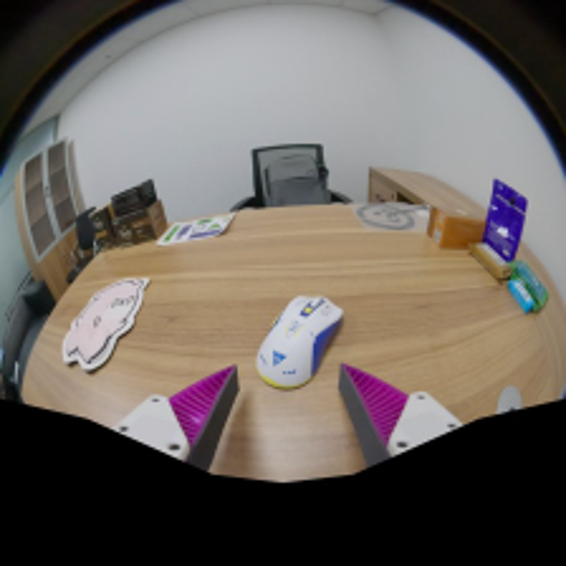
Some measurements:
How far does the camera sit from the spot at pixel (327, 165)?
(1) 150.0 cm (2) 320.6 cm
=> (1) 150.0 cm
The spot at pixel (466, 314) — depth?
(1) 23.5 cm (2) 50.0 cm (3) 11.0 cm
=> (1) 23.5 cm
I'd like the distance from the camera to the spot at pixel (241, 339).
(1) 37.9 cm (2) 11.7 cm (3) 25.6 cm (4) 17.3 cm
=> (3) 25.6 cm
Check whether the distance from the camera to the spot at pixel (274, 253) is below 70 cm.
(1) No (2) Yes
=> (2) Yes
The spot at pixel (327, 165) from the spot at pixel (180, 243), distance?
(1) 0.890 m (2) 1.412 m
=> (2) 1.412 m
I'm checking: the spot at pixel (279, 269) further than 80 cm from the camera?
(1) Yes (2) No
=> (2) No
